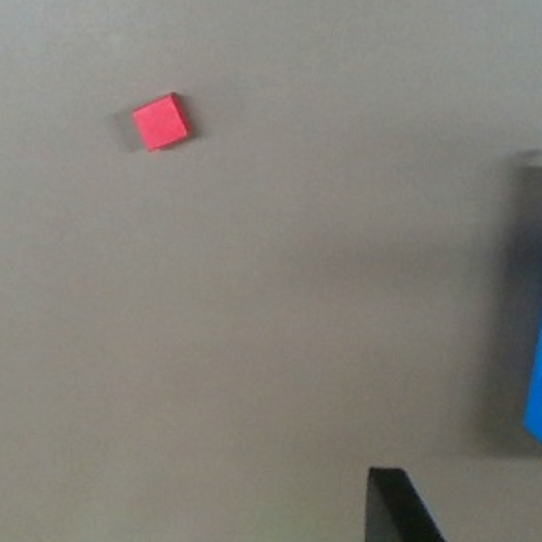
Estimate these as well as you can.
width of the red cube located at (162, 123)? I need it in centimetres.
3.7 cm, roughly.
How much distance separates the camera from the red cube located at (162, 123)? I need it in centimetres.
Roughly 57.6 cm.
